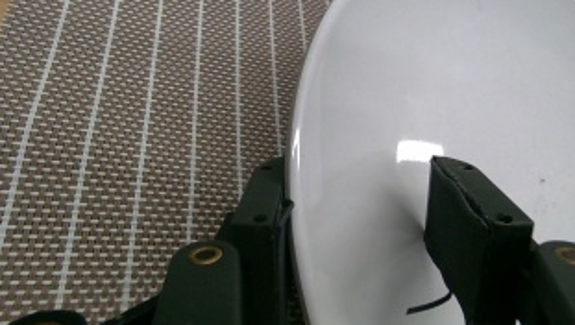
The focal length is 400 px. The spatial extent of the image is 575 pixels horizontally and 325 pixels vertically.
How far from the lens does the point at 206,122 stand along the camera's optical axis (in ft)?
0.404

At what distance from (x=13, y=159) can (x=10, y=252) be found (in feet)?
0.073

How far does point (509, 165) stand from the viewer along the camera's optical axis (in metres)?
0.152

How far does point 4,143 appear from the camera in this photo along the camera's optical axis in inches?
4.02

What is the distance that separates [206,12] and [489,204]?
115mm

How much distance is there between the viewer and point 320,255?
8.7 cm

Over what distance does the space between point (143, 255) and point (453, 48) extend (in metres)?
0.136

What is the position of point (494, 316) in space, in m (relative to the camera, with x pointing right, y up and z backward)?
(0.039, -0.029, -0.071)

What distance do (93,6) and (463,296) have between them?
132mm

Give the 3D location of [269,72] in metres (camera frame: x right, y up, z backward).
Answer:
(-0.006, 0.031, -0.141)

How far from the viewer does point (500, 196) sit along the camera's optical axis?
76mm

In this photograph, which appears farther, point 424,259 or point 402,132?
point 402,132

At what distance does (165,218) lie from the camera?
0.105 m

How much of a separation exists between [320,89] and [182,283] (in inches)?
2.44

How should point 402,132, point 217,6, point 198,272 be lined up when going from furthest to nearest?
point 217,6
point 402,132
point 198,272

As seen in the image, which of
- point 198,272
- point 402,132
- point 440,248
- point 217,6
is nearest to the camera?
point 198,272

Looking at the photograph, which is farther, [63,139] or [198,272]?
[63,139]

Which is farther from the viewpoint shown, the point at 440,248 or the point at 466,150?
the point at 466,150

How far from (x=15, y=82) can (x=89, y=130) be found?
0.86 inches

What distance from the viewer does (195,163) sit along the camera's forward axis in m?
0.116

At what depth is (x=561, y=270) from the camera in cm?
6.0

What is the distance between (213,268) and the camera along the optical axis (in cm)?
6.5

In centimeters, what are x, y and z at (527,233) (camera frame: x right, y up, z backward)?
(4.2, -1.3, -6.7)
